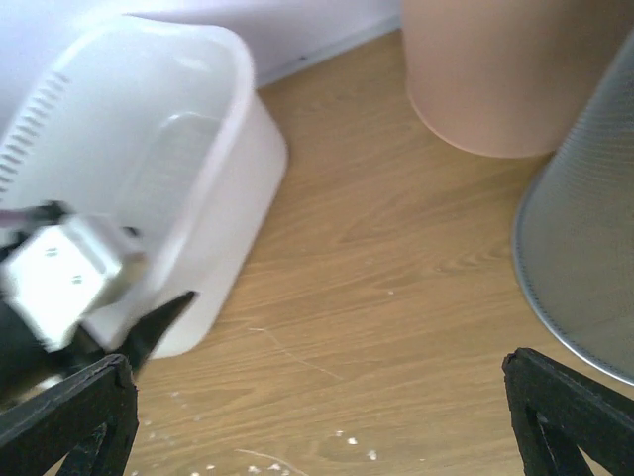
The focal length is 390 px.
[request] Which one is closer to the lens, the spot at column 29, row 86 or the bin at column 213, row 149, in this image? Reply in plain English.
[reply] I'd say the bin at column 213, row 149.
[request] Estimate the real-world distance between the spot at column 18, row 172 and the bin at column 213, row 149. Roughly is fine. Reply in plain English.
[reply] That's roughly 26 centimetres.
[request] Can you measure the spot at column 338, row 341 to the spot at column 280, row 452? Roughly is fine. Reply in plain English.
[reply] About 12 centimetres.
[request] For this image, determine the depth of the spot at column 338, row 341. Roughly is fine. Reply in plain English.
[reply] 38 centimetres from the camera.
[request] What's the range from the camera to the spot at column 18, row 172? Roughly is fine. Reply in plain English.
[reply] 41 centimetres, roughly.
